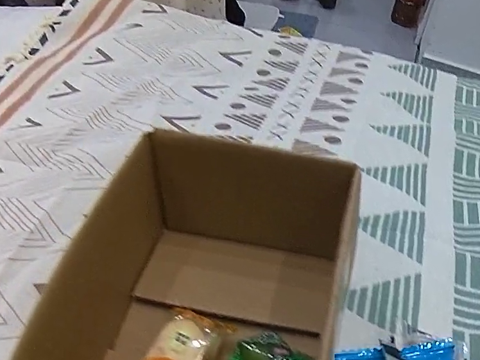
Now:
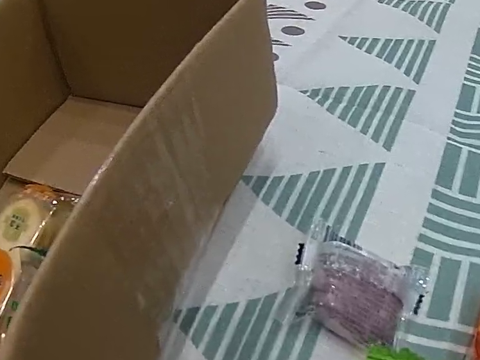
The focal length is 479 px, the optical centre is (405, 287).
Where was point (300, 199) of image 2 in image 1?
[373, 305]
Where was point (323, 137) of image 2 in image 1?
[374, 257]
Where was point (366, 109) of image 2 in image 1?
[397, 232]
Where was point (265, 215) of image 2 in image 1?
[352, 318]
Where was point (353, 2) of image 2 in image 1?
[358, 133]
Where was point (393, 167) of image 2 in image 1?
[426, 275]
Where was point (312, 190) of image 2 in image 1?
[379, 298]
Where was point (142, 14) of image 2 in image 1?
[255, 177]
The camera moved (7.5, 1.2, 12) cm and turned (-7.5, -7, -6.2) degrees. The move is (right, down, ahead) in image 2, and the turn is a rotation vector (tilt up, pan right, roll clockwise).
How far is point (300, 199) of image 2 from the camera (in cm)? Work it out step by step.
Same point in image 1: (373, 305)
Lens distortion: small
With the camera's turn undone = (373, 305) rotated by (7.5, 7, 6.2) degrees = (433, 242)
Shift in x = 433 - 300 = 133 px
Pixels from centre = 433 - 405 = 28 px
Depth = (focal length * move right - pixels from centre * move ahead) / shift = (479 * 7.5 - 28 * 12) / 133 = (3592.5 - 336) / 133 = 3256.5 / 133 = 24.5 cm
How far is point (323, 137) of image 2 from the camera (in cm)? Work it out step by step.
Same point in image 1: (374, 257)
Lens distortion: too large to triangulate
Depth ≈ 26.6 cm
